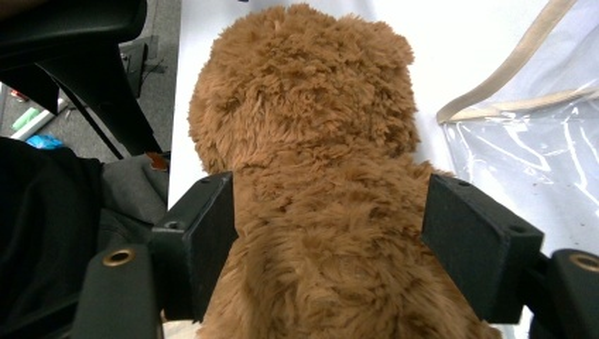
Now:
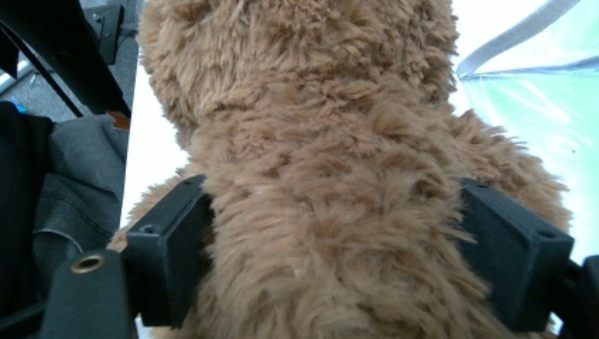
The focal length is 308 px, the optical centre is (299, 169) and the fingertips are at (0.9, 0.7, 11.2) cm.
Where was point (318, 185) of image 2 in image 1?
[307, 216]
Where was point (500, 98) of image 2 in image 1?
[473, 141]
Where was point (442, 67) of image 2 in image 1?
[401, 130]
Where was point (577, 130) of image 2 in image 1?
[537, 167]
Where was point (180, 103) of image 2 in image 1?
[218, 163]
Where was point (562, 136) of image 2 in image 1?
[524, 173]
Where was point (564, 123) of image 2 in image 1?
[526, 161]
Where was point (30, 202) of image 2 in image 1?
[93, 235]
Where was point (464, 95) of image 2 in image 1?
[443, 139]
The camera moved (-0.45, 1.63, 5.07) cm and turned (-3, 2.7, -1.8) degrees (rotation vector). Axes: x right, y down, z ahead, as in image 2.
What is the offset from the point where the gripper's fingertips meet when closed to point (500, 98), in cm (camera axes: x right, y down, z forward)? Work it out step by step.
Same point in image 1: (473, 141)
Lens distortion: small
Without the rotation = (473, 141) rotated by (3, -2.7, 1.8) degrees = (456, 131)
Shift in x = 456 − 500 = -44 px
Pixels from centre = 456 − 299 = 157 px
Depth = (focal length × move right − pixels from centre × move ahead) ÷ shift = (308 × (-0.45) − 157 × 5.07) ÷ (-44) = (-138.6 − 795.99) ÷ (-44) = -934.59 ÷ (-44) = 21.2 cm
Right of the camera ≈ 14.0 cm
Down from the camera ≈ -4.9 cm
Offset = (right, down, depth) − fingertips = (14.0, -4.9, 21.2) − (0.9, 0.7, 11.2) = (13.1, -5.6, 10.0) cm
If I closed now, would that point be between the fingertips? no
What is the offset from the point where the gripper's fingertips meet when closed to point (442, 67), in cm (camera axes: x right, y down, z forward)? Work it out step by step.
Same point in image 1: (401, 130)
Lens distortion: small
Without the rotation = (401, 130) rotated by (3, -2.7, 1.8) degrees = (387, 117)
Shift in x = 387 − 442 = -55 px
Pixels from centre = 387 − 299 = 88 px
Depth = (focal length × move right − pixels from centre × move ahead) ÷ shift = (308 × (-0.45) − 88 × 5.07) ÷ (-55) = (-138.6 − 446.16) ÷ (-55) = -584.76 ÷ (-55) = 10.6 cm
Right of the camera = (x − centre x) × depth ÷ focal length = (442 − 299) × 10.6 ÷ 308 = 4.9 cm
Down from the camera = (y − centre y) × depth ÷ focal length = (67 − 169) × 10.6 ÷ 308 = -3.5 cm
Offset = (right, down, depth) − fingertips = (4.9, -3.5, 10.6) − (0.9, 0.7, 11.2) = (4.0, -4.2, -0.6) cm
If I closed now, would that point be between the fingertips? no
